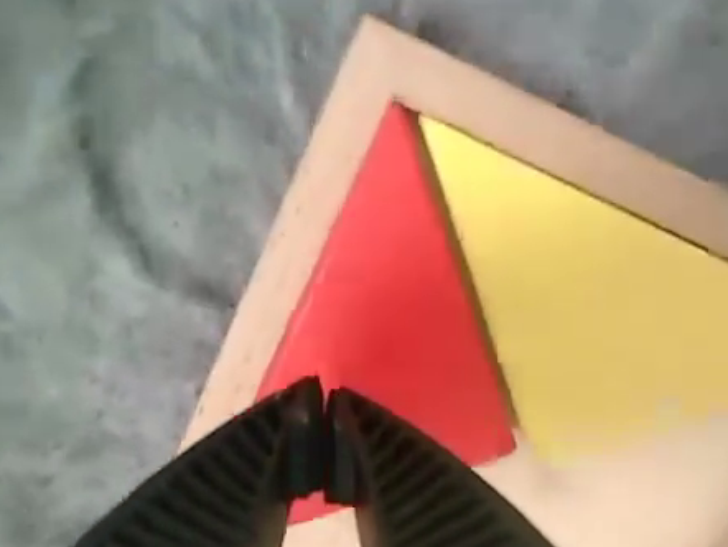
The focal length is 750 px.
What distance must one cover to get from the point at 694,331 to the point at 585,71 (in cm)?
5.0

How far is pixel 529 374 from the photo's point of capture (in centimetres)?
13.7

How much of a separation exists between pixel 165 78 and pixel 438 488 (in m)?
0.083

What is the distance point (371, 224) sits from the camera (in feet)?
0.420

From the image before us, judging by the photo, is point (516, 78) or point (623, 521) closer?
point (516, 78)

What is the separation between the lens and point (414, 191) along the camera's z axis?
0.413 ft

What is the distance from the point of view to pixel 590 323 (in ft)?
0.440

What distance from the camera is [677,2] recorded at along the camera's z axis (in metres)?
0.127

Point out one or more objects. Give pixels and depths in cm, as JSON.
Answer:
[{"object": "red triangle", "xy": [389, 292], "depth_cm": 13.2}, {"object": "square wooden tray", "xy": [320, 196], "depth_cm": 12.7}, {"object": "larger yellow triangle", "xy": [613, 308], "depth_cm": 13.3}]

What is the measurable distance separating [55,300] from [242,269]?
0.037 metres

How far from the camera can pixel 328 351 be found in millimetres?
136

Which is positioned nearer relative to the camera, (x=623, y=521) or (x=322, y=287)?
(x=322, y=287)

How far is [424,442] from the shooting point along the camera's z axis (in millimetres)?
111

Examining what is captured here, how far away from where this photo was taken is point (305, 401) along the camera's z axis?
0.117 meters

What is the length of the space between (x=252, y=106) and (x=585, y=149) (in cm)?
5.8

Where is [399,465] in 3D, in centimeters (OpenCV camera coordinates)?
(0.5, 2.7, 10.7)

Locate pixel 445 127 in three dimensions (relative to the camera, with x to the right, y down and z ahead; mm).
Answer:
(13, -24, 123)
